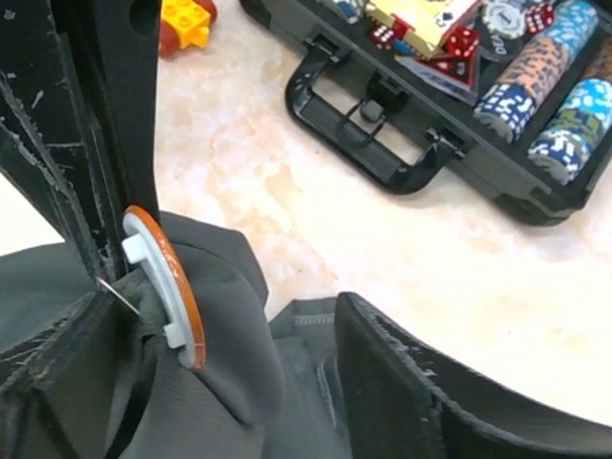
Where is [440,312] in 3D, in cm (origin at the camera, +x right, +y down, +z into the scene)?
(9.8, 6.1, 44.7)

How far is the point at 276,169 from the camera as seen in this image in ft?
1.509

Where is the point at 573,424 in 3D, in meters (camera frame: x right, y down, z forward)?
(0.033, 0.024, 0.076)

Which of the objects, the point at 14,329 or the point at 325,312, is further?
the point at 325,312

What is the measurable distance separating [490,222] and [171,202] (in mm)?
259

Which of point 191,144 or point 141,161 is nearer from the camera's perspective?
point 141,161

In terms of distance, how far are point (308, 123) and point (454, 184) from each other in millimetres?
133

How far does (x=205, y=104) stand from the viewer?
0.467 meters

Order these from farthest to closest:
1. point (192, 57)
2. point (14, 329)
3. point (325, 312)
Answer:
point (192, 57)
point (325, 312)
point (14, 329)

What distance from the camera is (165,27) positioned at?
0.460 meters

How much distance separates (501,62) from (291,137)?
184mm

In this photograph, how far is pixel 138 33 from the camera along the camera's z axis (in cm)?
12.7

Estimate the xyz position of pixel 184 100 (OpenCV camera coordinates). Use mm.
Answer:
(-98, -104, 464)

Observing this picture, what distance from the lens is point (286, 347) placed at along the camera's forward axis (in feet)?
1.307

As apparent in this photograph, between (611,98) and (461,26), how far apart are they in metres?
0.132

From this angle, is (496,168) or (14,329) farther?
(496,168)

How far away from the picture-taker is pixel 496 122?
18.15 inches

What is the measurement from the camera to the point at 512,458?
60 millimetres

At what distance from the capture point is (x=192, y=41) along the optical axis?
475 mm

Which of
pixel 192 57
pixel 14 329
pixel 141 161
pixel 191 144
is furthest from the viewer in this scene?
pixel 192 57

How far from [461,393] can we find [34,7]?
0.105m

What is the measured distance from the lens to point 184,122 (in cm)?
45.6

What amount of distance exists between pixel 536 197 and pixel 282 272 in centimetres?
20.2
